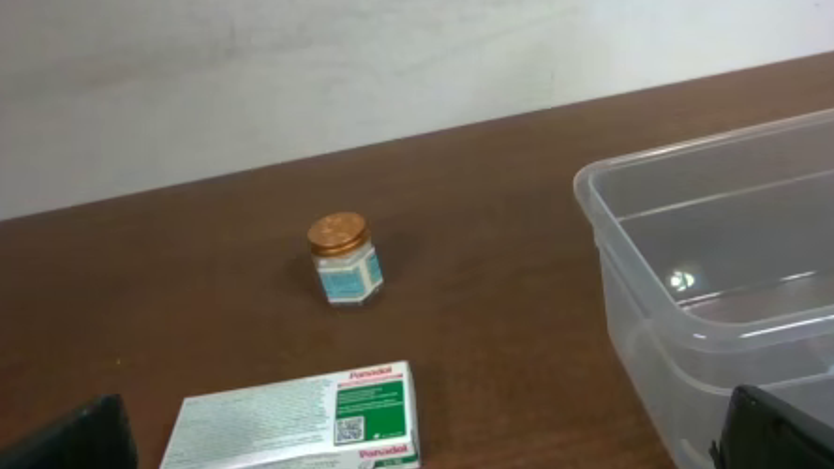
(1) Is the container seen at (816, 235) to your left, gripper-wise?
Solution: No
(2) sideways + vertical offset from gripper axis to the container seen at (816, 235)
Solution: 0.204 meters right / 0.082 meters down
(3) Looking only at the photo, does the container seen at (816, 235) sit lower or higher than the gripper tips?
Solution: Higher
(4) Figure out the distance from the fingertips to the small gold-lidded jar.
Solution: 0.298 meters
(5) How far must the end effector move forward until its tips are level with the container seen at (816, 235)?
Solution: 0.212 meters
